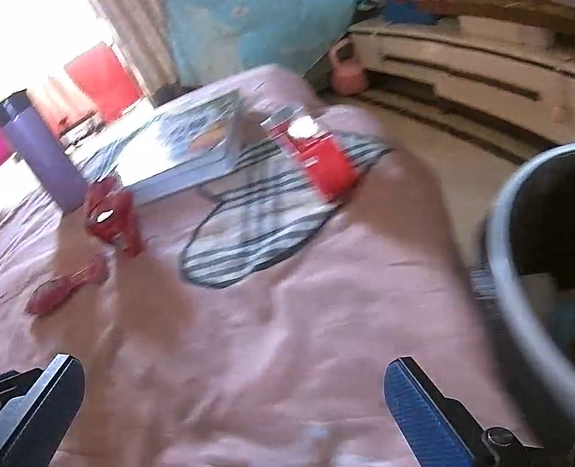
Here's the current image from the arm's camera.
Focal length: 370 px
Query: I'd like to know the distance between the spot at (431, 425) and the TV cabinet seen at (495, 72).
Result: 1144 mm
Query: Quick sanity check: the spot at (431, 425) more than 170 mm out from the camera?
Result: no
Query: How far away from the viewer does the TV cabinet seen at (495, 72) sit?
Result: 907 mm
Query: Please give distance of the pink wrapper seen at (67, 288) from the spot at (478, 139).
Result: 1196 mm
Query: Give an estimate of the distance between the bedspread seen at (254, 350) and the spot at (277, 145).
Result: 232 mm
